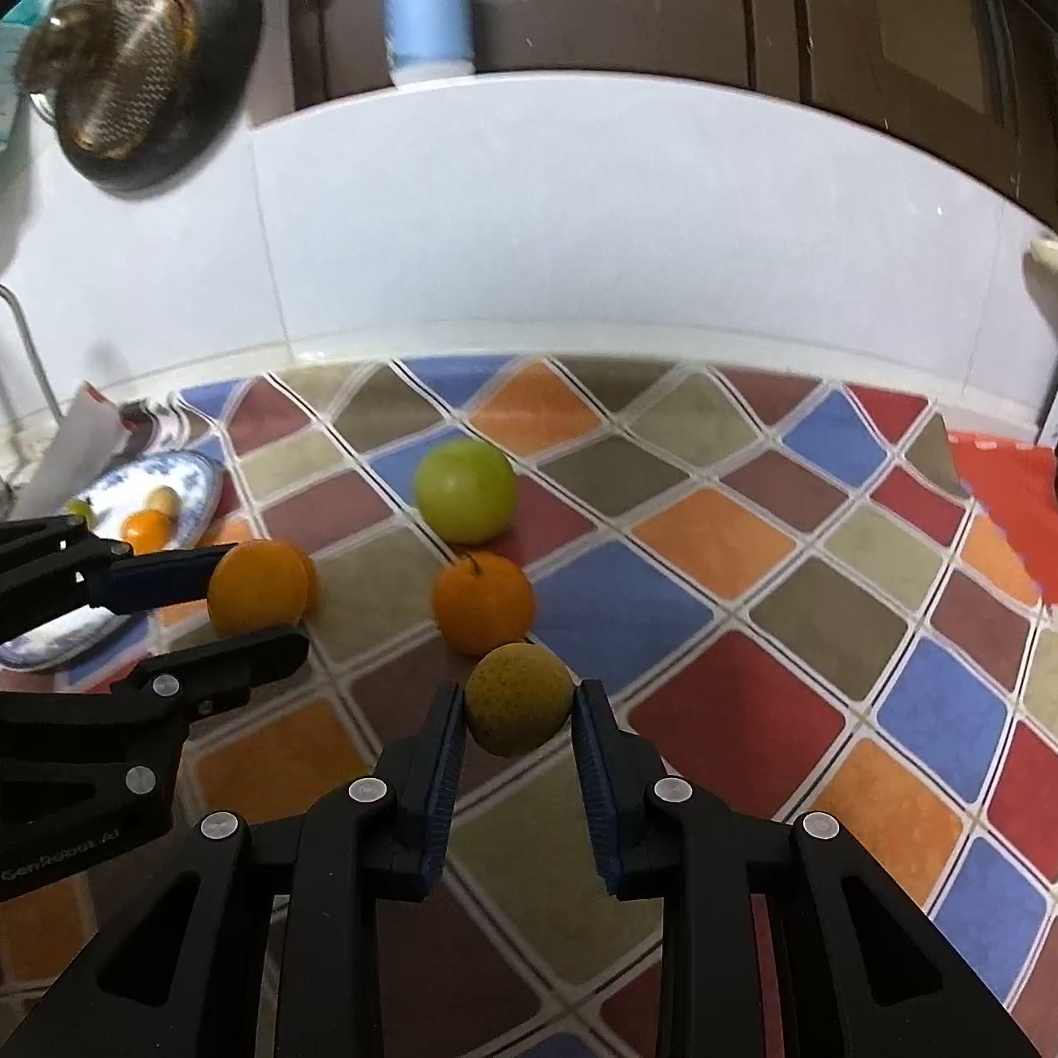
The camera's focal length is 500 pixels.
Prompt: What's nearer the camera in this picture, the green apple at (463,483) or the speckled yellow-brown fruit at (522,688)?
Response: the speckled yellow-brown fruit

Prompt: is the green apple at (463,483) thinner than 3.3 centimetres across
Response: no

Prompt: How wide is the speckled yellow-brown fruit at (522,688) where the fingers would close on it? Measure in centimetres.
Response: about 2.7 centimetres

Prompt: Estimate the distance that separates the small yellow fruit at (165,501) and the speckled yellow-brown fruit at (522,688). Measure in centimetres.
Response: about 28.8 centimetres

